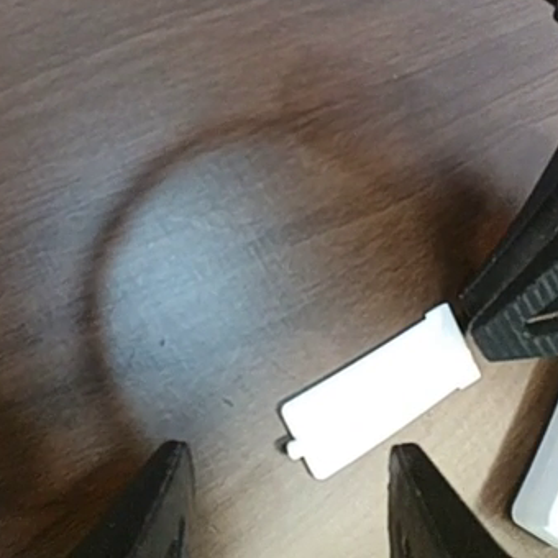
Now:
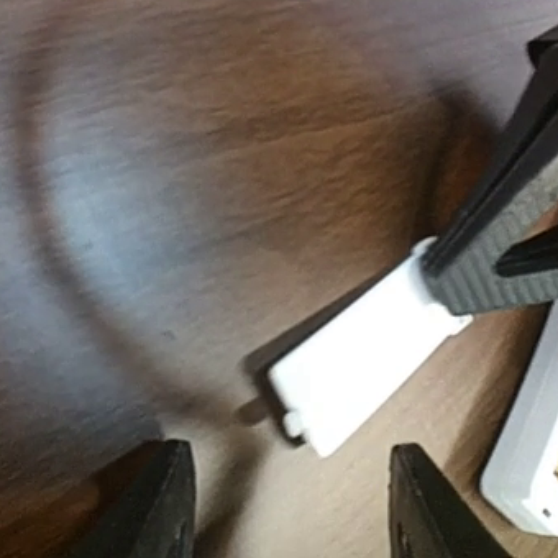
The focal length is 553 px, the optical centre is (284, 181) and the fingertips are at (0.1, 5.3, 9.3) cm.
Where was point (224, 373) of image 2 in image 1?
[270, 425]
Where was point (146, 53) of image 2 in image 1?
[194, 185]
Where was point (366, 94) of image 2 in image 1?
[386, 184]
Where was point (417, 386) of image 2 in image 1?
[443, 426]
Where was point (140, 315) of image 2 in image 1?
[205, 390]
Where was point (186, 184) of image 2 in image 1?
[235, 286]
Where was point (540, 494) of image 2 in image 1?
out of view
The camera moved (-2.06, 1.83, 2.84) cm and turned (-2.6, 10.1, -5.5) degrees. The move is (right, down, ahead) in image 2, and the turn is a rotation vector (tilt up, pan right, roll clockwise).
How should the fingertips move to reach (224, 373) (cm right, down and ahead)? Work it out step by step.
Match in image 1: (270, 425)
Lens distortion: significant, but it mostly cancels in the depth
Corrected for the turn = (270, 425) rotated by (2.6, -10.1, 5.5) degrees = (150, 394)
Disparity in x = 150 − 224 = -74 px
Pixels from centre = 150 − 284 = -134 px
Depth = (focal length × move right − pixels from centre × move ahead) / disparity = (553 × (-2.06) − (-134) × 2.84) / (-74) = (-1139.18 − (-380.56)) / (-74) = -758.62 / (-74) = 10.3 cm
Right of the camera = (x − centre x) × depth / focal length = (224 − 284) × 10.3 / 553 = -1.1 cm
Down from the camera = (y − centre y) × depth / focal length = (373 − 181) × 10.3 / 553 = 3.6 cm
Offset = (right, down, depth) − fingertips = (-1.1, 3.6, 10.3) − (0.1, 5.3, 9.3) = (-1.2, -1.7, 1.0) cm
Between the fingers? no
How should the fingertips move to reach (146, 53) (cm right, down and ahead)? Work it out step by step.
Match in image 1: (194, 185)
Lens distortion: small
Corrected for the turn = (194, 185) rotated by (2.6, -10.1, 5.5) degrees = (91, 146)
Disparity in y = 146 − 53 = 93 px
Pixels from centre = 146 − 181 = -35 px
Depth = (focal length × move down − pixels from centre × move ahead) / disparity = (553 × 1.83 − (-35) × 2.84) / 93 = (1011.99 − (-99.4)) / 93 = 1111.39 / 93 = 12.0 cm
Right of the camera ≈ -3.1 cm
Down from the camera ≈ -2.9 cm
Offset = (right, down, depth) − fingertips = (-3.1, -2.9, 12.0) − (0.1, 5.3, 9.3) = (-3.2, -8.2, 2.7) cm
Between the fingers? no
